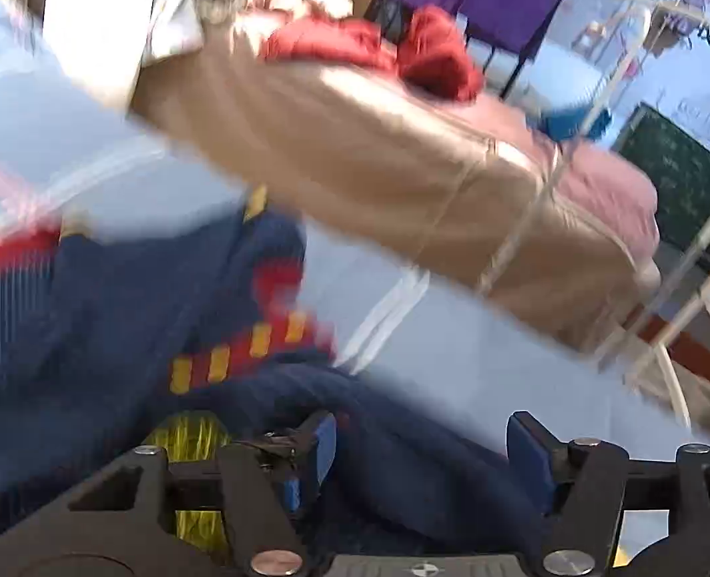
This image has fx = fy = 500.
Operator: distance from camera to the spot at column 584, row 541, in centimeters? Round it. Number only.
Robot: 6
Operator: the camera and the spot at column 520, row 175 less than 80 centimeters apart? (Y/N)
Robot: N
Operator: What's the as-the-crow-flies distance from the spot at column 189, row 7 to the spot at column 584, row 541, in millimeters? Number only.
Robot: 1364
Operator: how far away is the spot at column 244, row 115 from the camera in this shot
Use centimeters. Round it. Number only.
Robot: 123
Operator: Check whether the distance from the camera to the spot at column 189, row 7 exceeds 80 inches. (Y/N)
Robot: N
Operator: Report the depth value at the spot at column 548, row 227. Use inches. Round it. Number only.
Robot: 42
